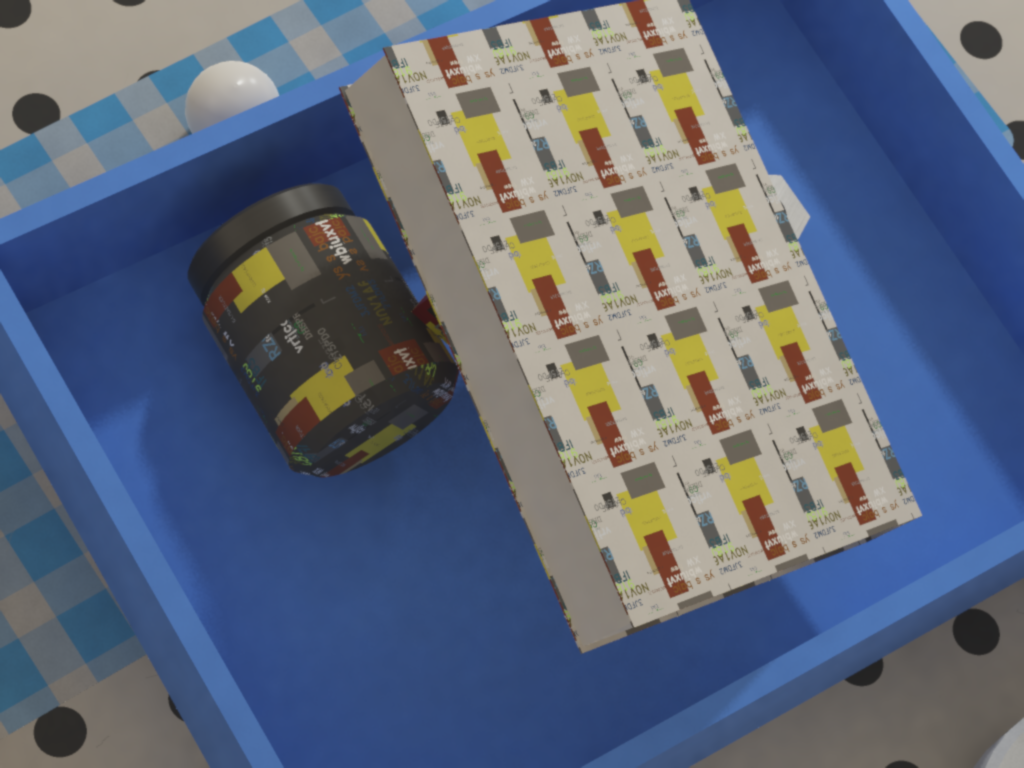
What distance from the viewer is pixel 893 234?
1164 mm

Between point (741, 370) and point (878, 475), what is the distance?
7.0 centimetres

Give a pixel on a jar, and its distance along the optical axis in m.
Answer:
[320, 330], 1.021 m

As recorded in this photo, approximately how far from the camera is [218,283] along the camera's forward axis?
1041mm

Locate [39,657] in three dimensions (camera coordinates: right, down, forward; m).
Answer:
(-0.182, 0.105, 1.034)

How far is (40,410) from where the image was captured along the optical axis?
3.322 ft

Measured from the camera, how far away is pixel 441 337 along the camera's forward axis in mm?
1041

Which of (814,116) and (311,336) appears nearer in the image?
(311,336)

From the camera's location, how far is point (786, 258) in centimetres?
104.8

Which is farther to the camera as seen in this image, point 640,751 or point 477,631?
point 477,631

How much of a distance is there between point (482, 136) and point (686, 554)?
17.0 cm

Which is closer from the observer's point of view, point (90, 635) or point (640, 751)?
point (640, 751)

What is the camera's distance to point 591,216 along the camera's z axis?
3.281ft

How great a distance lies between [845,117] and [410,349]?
0.265 meters

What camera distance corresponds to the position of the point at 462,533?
107.8cm

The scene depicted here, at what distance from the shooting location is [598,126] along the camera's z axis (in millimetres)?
1019

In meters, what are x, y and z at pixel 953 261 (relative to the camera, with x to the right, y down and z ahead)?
(0.191, -0.053, 1.163)

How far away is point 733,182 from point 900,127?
140mm
